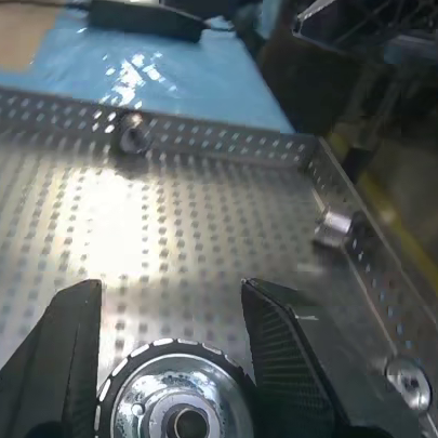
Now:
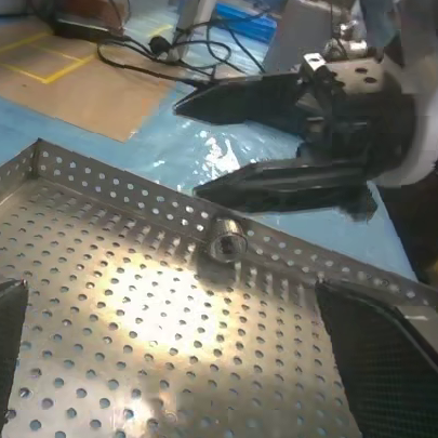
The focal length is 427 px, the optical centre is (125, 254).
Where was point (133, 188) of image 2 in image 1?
[43, 107]
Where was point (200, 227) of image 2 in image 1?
[110, 128]
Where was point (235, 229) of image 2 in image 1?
[139, 121]
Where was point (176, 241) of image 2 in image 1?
[92, 145]
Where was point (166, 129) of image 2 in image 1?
[61, 52]
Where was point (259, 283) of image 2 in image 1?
[169, 165]
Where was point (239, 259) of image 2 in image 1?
[148, 148]
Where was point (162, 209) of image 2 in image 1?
[73, 119]
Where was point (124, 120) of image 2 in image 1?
[19, 52]
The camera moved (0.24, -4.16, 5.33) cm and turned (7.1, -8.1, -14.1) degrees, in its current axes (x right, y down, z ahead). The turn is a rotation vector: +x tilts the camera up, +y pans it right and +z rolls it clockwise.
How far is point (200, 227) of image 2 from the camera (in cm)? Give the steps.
Match in image 1: (110, 128)
Lens distortion: small
Without the rotation = (110, 128) rotated by (-7.1, 8.1, 14.1) degrees = (194, 190)
Shift in y = 190 - 227 = -37 px
Pixels from centre = 190 - 254 = -64 px
Depth = (focal length × move down - pixels from centre × move ahead) / shift = (427 × (-4.16) - (-64) × 5.33) / (-37) = (-1776.32 - (-341.12)) / (-37) = -1435.2 / (-37) = 38.8 cm
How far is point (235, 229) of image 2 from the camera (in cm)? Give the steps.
Match in image 1: (139, 121)
Lens distortion: small
Without the rotation = (139, 121) rotated by (-7.1, 8.1, 14.1) degrees = (224, 189)
Shift in y = 189 - 229 = -40 px
Pixels from centre = 189 - 254 = -65 px
Depth = (focal length × move down - pixels from centre × move ahead) / shift = (427 × (-4.16) - (-65) × 5.33) / (-40) = (-1776.32 - (-346.45)) / (-40) = -1429.87 / (-40) = 35.7 cm
